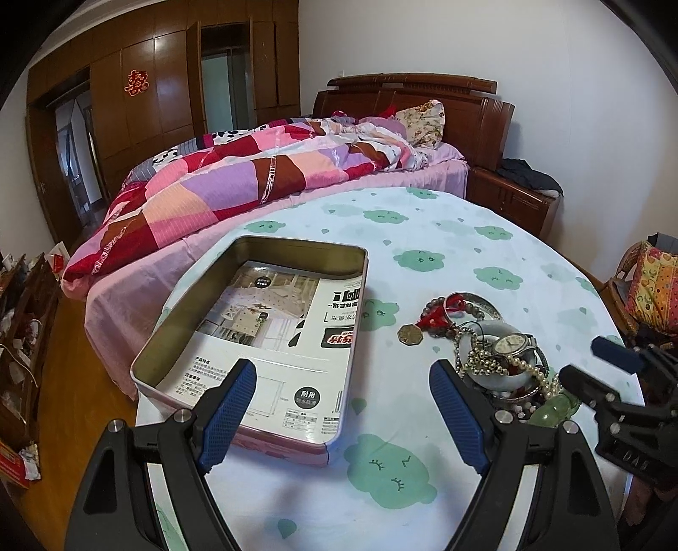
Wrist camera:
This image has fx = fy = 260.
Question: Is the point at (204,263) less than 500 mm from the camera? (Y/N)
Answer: Y

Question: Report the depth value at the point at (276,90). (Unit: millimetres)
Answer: The camera sees the point at (276,90) at a depth of 2488 mm.

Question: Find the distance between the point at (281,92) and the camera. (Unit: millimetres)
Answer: The point at (281,92) lies at roughly 2573 mm from the camera.

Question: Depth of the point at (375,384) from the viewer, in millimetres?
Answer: The camera is separated from the point at (375,384) by 195 mm.

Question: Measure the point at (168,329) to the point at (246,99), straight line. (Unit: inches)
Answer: The 3D distance between the point at (168,329) and the point at (246,99) comes to 137.5 in.

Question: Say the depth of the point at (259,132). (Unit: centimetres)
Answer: In camera coordinates, the point at (259,132) has a depth of 105.1 cm.

